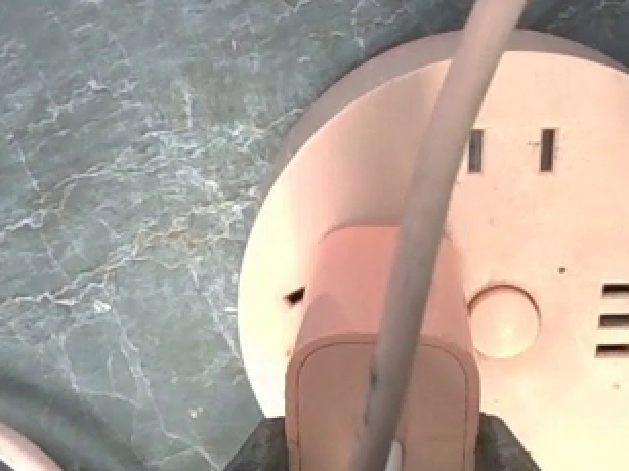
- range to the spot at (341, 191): 0.160 m
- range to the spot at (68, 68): 0.196 m
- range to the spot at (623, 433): 0.171 m
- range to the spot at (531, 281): 0.163 m
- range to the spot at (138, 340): 0.212 m
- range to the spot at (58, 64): 0.196 m
